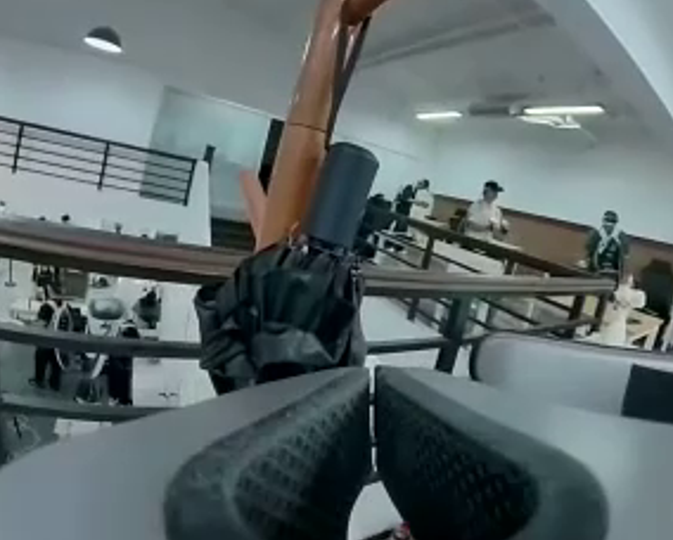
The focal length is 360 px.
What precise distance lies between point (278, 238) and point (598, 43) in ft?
6.437

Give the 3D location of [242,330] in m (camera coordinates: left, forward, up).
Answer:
(0.048, 0.188, -0.032)

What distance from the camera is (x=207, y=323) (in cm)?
19.8

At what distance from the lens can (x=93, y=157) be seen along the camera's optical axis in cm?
521.7

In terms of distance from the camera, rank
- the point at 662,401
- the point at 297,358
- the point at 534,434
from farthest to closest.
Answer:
1. the point at 297,358
2. the point at 662,401
3. the point at 534,434

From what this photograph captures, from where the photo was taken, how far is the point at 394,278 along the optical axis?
3.146 ft

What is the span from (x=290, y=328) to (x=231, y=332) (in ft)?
0.107

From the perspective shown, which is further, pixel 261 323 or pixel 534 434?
pixel 261 323

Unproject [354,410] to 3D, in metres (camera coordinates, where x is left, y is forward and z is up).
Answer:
(-0.005, 0.105, -0.041)

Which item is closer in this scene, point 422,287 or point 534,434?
point 534,434

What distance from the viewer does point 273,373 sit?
0.574ft

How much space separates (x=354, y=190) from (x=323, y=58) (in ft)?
0.306

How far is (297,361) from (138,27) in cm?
589.8

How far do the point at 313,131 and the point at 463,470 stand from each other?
8.00 inches

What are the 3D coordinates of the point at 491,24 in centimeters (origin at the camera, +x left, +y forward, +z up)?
(-169.1, 309.8, 263.9)

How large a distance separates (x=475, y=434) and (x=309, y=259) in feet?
0.464

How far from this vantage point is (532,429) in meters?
0.066

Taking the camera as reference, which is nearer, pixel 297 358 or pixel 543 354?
pixel 543 354

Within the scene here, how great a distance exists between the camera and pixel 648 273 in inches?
139.31

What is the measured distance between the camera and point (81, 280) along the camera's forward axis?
5507 millimetres

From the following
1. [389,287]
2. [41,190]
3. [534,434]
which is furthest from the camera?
[41,190]

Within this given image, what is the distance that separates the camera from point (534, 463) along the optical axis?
0.057m

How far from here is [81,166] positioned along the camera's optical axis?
17.026 feet
